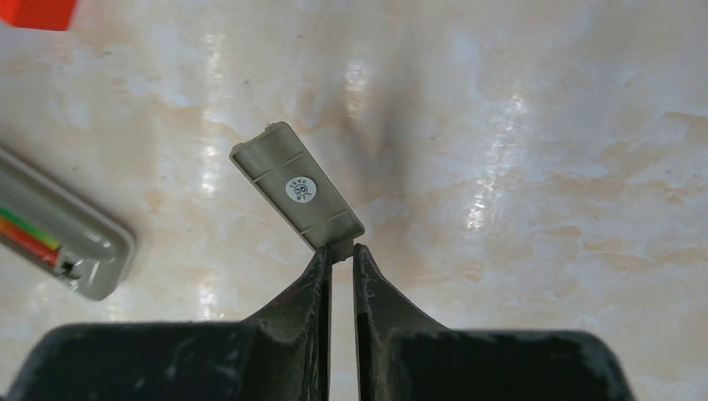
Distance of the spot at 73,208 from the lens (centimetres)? Maybe 18.3cm.
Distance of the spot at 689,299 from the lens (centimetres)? Maybe 16.1cm.
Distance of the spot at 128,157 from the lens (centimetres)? Maybe 18.3cm.
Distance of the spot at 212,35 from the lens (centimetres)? Maybe 15.4cm.
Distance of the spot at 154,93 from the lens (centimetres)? Maybe 16.8cm.
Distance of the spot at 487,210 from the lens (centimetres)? Maybe 16.2cm.
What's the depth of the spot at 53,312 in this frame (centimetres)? Approximately 23.6cm.
